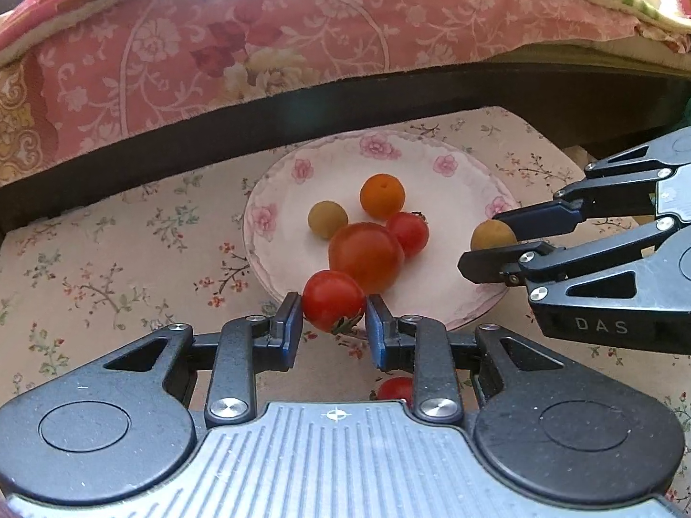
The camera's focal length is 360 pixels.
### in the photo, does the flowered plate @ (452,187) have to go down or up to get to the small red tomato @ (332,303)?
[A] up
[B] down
[B]

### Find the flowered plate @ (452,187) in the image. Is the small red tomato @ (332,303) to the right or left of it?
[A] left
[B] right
[A]

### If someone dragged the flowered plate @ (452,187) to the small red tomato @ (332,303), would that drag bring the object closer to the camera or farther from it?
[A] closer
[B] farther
[A]

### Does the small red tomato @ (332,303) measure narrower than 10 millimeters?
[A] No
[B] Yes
[A]

